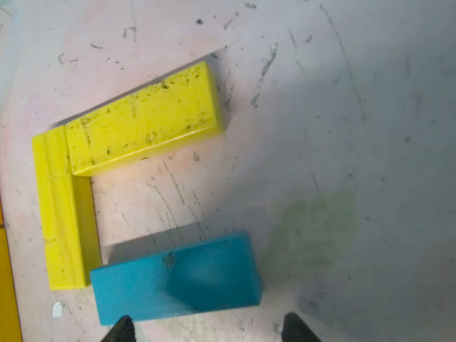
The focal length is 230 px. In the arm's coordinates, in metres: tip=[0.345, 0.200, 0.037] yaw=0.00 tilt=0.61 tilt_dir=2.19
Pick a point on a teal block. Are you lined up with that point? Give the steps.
Teal block: pixel (201, 277)
Where the gripper would land, going straight down: (213, 311)
Offset right in the image ≈ -0.006 m
Offset up in the image ≈ 0.014 m
Image right, in the arm's axes = (cos(yaw), sin(yaw)) = (cos(0.00), sin(0.00)) = (1.000, 0.000)
Image up, in the arm's axes = (-sin(yaw), cos(yaw)) = (0.000, 1.000)
Move = offset right × image right + offset up × image up = -0.006 × (1.000, 0.000) + 0.014 × (0.000, 1.000) = (-0.006, 0.014) m
Target = tip + move = (0.345, 0.200) + (-0.006, 0.014) = (0.339, 0.214) m
Length of the move = √((-0.006)² + 0.014²) = 0.015 m
Lined up (within 0.02 m)? 0.015 < 0.02, so yes
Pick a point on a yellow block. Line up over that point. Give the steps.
Yellow block: pixel (169, 115)
Where the gripper would land, going straight down: (213, 311)
Offset right in the image ≈ -0.023 m
Offset up in the image ≈ 0.087 m
Image right, in the arm's axes = (cos(yaw), sin(yaw)) = (cos(0.00), sin(0.00)) = (1.000, 0.000)
Image up, in the arm's axes = (-sin(yaw), cos(yaw)) = (0.000, 1.000)
Move = offset right × image right + offset up × image up = -0.023 × (1.000, 0.000) + 0.087 × (0.000, 1.000) = (-0.023, 0.087) m
Target = tip + move = (0.345, 0.200) + (-0.023, 0.087) = (0.322, 0.287) m
Length of the move = √((-0.023)² + 0.087²) = 0.090 m
Lined up to begin with (within 0.02 m)? 0.090 ≥ 0.02, so no
